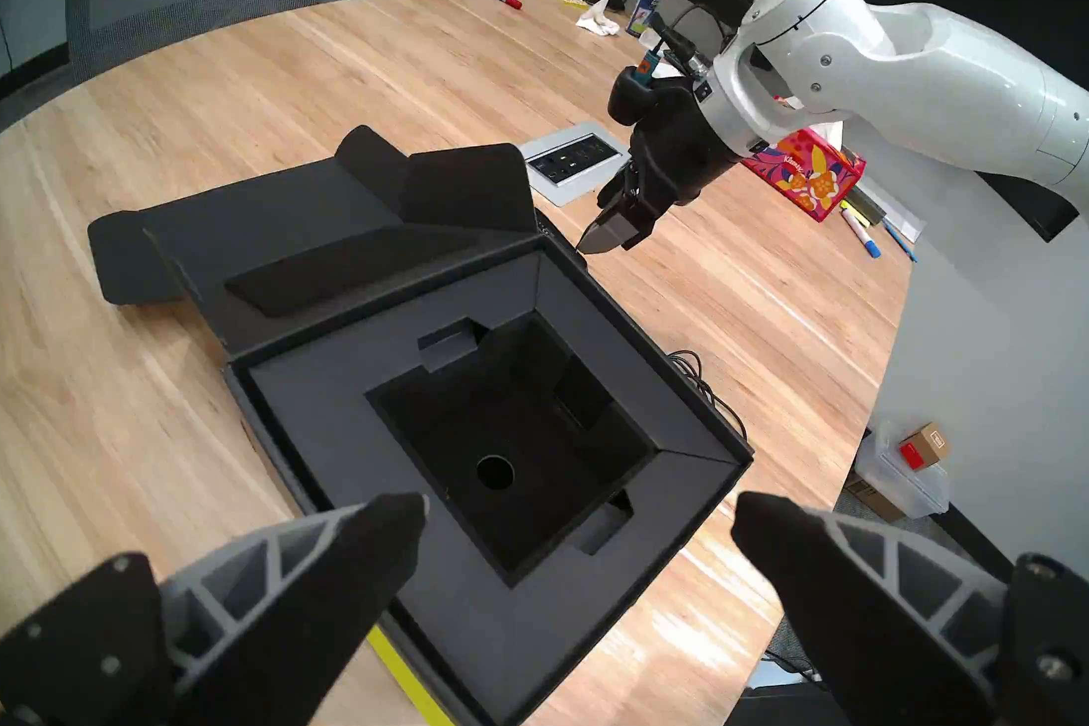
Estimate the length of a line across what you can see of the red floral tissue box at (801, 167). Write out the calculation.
Actual span ≈ 12.0 cm
Edges: (783, 192), (824, 139)
Span in the image = √((824 − 783)² + (192 − 139)²) = 67 px
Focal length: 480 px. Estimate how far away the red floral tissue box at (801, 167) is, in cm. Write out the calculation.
Distance = focal length × actual span / span in the image = 480 × 12.0 / 67 = 86.0 cm
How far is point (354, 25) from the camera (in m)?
0.715
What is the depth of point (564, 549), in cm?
23.7
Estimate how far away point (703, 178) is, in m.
0.384
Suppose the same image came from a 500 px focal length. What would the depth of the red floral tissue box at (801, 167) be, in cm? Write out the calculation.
Distance = focal length × actual span / span in the image = 500 × 12.0 / 67 = 89.6 cm
